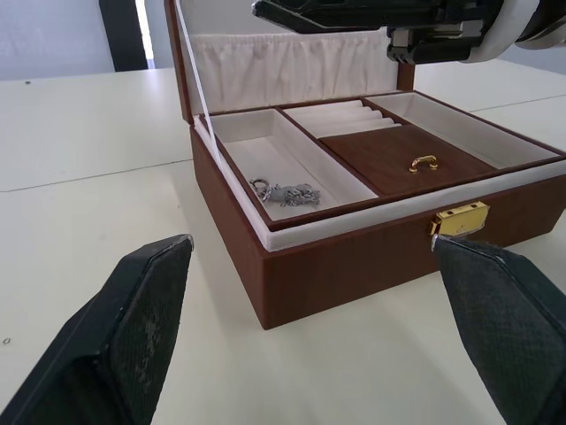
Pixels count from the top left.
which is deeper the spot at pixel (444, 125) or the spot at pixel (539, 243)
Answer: The spot at pixel (444, 125)
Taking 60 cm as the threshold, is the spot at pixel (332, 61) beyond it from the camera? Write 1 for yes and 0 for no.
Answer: 0
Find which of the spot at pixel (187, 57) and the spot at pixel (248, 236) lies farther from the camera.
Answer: The spot at pixel (187, 57)
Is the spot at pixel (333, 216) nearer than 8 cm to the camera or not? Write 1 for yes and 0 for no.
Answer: 0
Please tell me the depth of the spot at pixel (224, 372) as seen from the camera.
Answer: 16.1 cm
